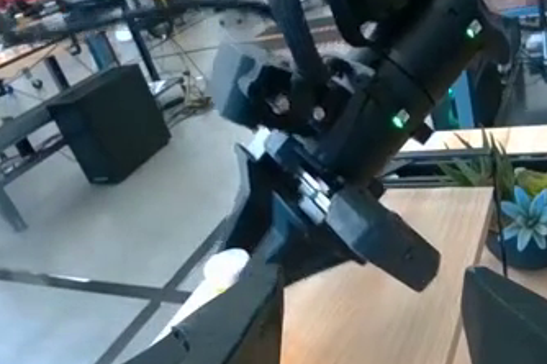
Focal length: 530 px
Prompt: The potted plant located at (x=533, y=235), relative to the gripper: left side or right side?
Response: right

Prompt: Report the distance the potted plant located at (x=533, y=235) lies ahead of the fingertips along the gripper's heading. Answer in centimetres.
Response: ~33.1 centimetres

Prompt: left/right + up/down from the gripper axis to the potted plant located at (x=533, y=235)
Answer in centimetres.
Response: 16.3 centimetres right, 13.3 centimetres down

